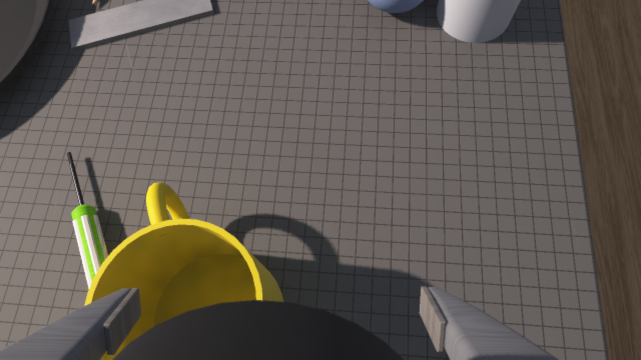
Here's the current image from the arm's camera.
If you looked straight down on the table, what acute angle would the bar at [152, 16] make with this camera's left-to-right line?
Approximately 16°.
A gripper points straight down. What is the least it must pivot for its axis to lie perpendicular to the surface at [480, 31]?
Approximately 89°.
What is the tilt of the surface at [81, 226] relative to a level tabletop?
Approximately 6°.
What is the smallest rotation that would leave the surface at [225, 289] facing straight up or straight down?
Approximately 0°.
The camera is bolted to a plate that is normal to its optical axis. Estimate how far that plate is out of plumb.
Approximately 69°.
